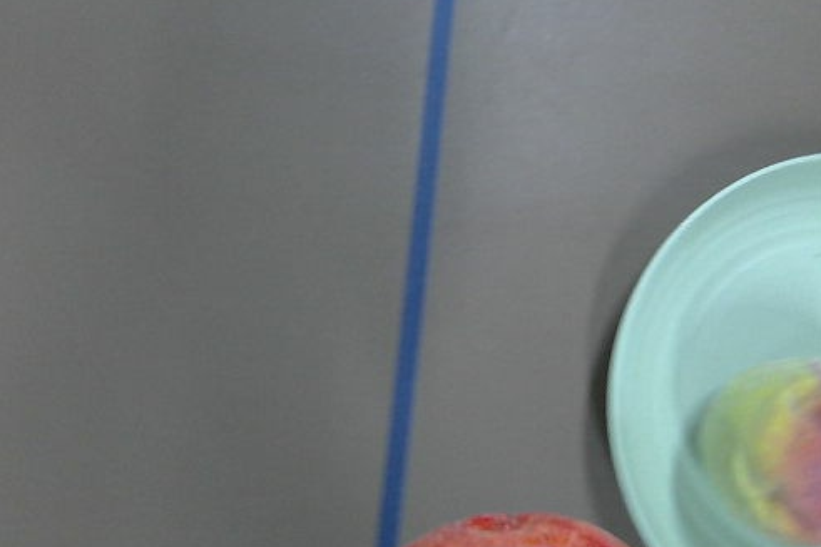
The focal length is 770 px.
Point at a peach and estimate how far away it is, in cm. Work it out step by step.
Position in the image: (808, 440)
Opposite edges: (807, 360), (807, 544)
Apparent size = 544 - 360 = 184 px
Real size: about 7.5 cm
Depth = focal length * real size / apparent size = 770 * 7.5 / 184 = 31.4 cm
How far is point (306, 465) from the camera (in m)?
0.365
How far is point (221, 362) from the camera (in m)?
0.368
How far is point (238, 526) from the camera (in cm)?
36.0
